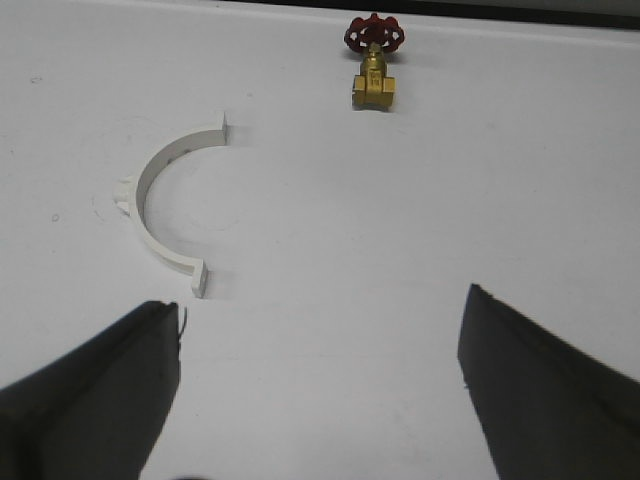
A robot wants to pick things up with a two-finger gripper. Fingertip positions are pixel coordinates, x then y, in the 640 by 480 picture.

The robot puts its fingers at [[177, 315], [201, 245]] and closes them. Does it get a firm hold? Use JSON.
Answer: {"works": true}

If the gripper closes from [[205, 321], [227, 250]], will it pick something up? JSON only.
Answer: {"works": false, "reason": "slips"}

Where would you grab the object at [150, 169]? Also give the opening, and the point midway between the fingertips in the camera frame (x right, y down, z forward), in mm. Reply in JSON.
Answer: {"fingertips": [[121, 216], [162, 223]], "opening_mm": 31, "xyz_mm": [-132, 2, 363]}

